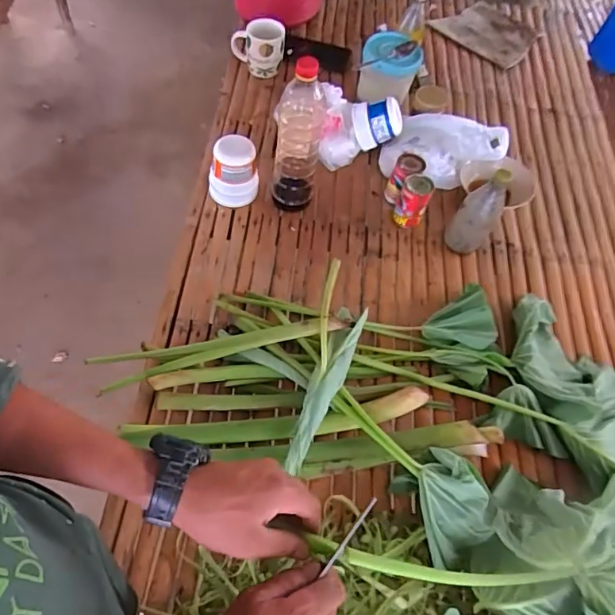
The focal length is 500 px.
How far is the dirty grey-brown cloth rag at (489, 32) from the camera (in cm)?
129.4
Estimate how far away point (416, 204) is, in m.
0.898
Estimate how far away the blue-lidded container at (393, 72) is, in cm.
107.2
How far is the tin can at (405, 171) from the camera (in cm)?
95.3
